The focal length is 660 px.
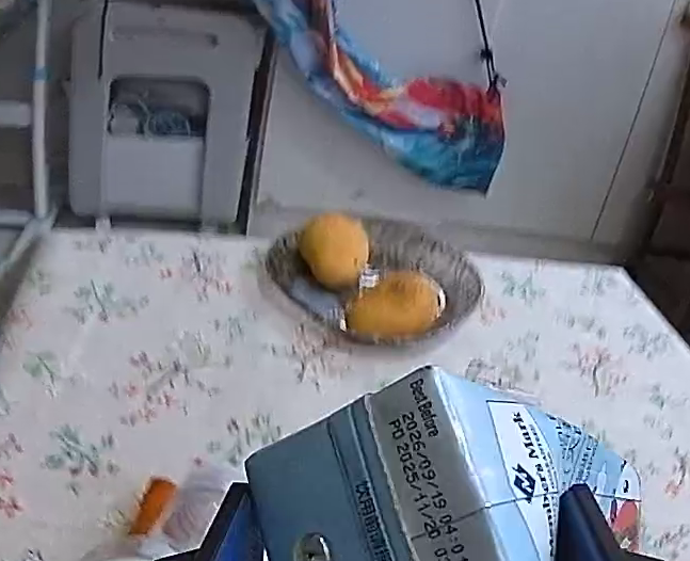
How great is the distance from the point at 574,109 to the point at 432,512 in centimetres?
136.0

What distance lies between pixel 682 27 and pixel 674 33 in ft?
0.08

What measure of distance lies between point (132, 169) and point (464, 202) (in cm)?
69.2

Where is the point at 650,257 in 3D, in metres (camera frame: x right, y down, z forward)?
(0.713, -0.063, 1.431)

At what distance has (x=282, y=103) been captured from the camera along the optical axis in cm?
121.0

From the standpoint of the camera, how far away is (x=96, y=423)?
0.31 meters

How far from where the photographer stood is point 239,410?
0.34m

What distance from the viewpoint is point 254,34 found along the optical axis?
114.6 centimetres

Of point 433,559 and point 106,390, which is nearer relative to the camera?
point 433,559

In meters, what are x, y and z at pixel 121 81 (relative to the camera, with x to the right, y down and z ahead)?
(-0.426, -0.378, 1.158)

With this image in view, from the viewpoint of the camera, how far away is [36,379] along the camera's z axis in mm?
328

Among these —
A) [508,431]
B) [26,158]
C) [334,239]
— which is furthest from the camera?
[26,158]

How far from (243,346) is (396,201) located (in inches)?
39.47

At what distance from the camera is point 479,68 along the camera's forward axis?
3.995 feet

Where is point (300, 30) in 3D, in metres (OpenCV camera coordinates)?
(-0.084, -0.441, 1.103)

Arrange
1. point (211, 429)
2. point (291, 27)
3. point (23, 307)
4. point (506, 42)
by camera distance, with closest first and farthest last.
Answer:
point (211, 429)
point (23, 307)
point (291, 27)
point (506, 42)

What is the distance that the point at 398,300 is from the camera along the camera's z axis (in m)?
0.41

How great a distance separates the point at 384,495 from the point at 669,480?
1.038ft

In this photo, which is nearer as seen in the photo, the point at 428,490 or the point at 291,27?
the point at 428,490

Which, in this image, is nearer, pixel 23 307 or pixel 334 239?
pixel 23 307

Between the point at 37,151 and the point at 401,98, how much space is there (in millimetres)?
719

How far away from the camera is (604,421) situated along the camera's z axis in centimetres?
38.3

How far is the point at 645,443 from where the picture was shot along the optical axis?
370 millimetres
